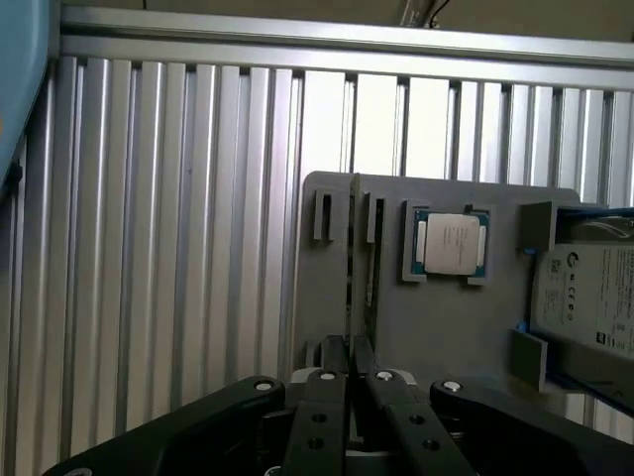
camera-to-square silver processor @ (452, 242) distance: 27 centimeters
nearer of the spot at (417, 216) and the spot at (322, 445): the spot at (322, 445)
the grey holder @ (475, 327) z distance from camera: 29 centimeters
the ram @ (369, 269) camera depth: 28 centimeters
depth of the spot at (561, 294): 25 centimeters
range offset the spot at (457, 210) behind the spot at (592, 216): 6 centimeters
